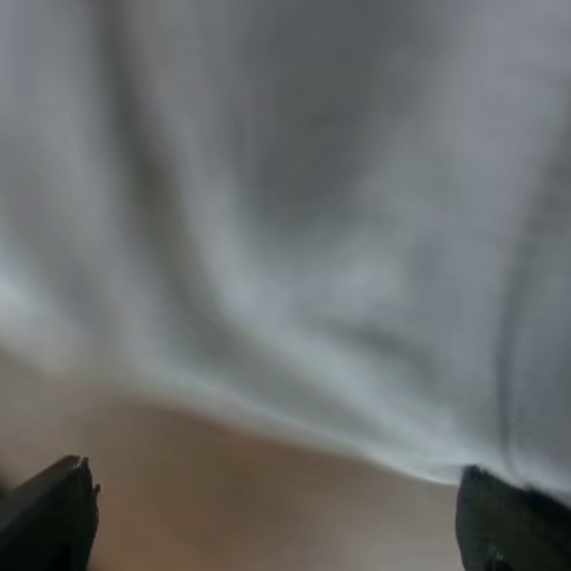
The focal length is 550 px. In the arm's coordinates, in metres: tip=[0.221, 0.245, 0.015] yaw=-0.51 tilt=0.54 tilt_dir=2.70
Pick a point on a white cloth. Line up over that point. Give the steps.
White cloth: pixel (394, 216)
Going straight down, the gripper lands at: (343, 401)
Offset right in the image: about 0.007 m
Offset up in the image: about 0.043 m
Image right, in the arm's axes = (cos(yaw), sin(yaw)) = (cos(-0.51), sin(-0.51)) = (0.873, -0.488)
Image up, in the arm's axes = (-sin(yaw), cos(yaw)) = (0.488, 0.873)
Move = offset right * image right + offset up * image up = 0.007 * (0.873, -0.488) + 0.043 * (0.488, 0.873) = (0.027, 0.034) m
Target = tip + move = (0.221, 0.245) + (0.027, 0.034) = (0.248, 0.279) m
Distance to move = sqrt(0.027^2 + 0.034^2) = 0.043 m
Lined up before moving (within 0.02 m)? 0.043 >= 0.02, so no
